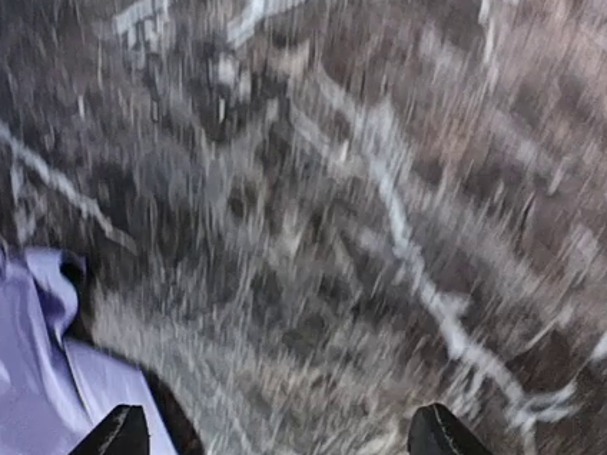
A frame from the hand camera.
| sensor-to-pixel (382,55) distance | 22.7 centimeters |
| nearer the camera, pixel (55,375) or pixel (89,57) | Pixel (55,375) |
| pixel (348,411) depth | 19.6 centimeters |
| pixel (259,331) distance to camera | 20.7 centimeters |
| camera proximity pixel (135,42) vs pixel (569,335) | Pixel (569,335) |
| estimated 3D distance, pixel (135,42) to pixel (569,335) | 26.3 centimeters |
